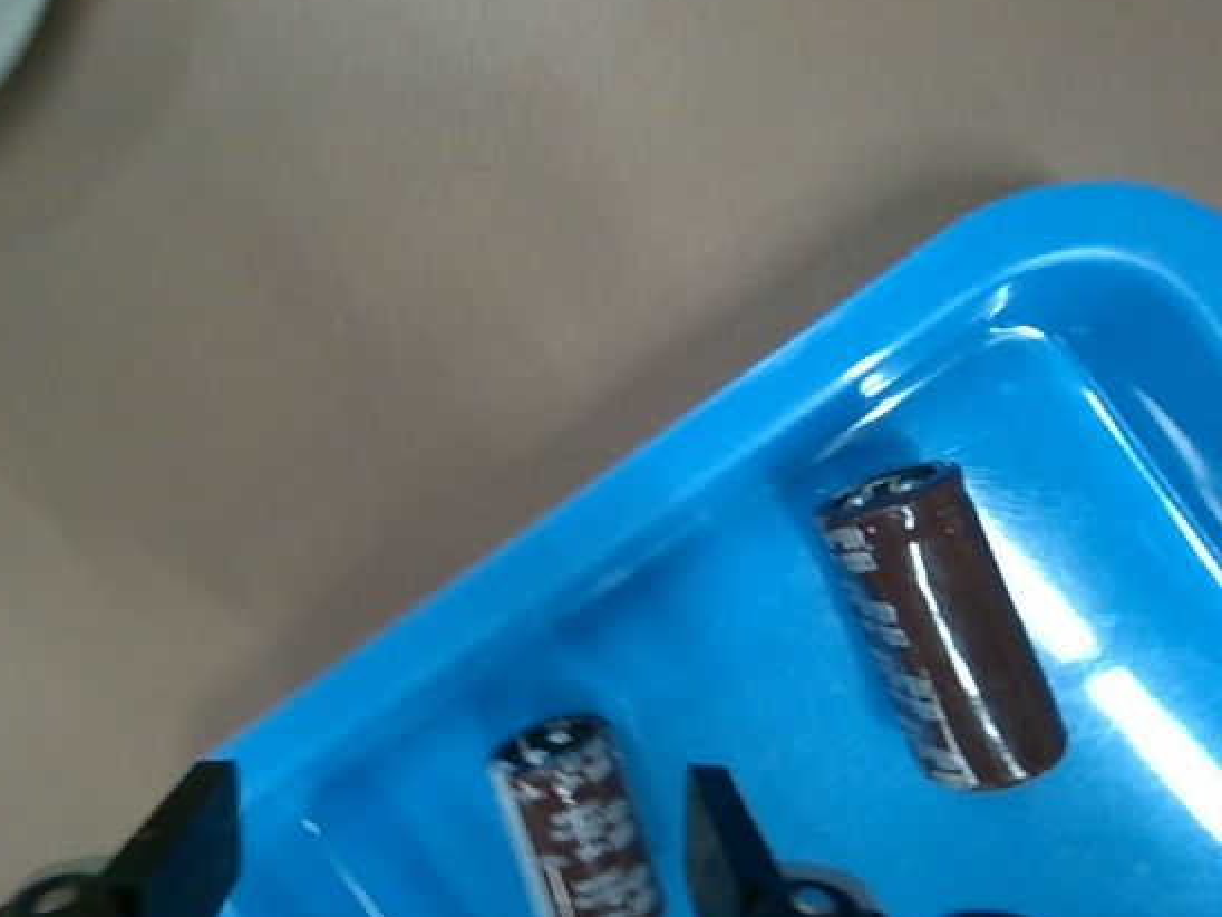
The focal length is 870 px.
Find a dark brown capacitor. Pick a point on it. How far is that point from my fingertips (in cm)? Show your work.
Where the fingertips would meet: pixel (461, 820), depth ~ 16.4 cm
Dark brown capacitor: pixel (977, 708), depth ~ 16.7 cm
Ahead = object depth - fingertip depth = 16.7 - 16.4 = 0.3 cm
Right of the fingertips ~ 10.0 cm
Down from the fingertips ~ -2.0 cm
Distance = sqrt(ahead**2 + right**2 + down**2) = sqrt(0.3**2 + 10.0**2 + (-2.0)**2) = 10.2 cm
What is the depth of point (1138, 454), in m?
0.179
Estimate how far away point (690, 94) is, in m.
0.188
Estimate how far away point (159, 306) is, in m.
0.220
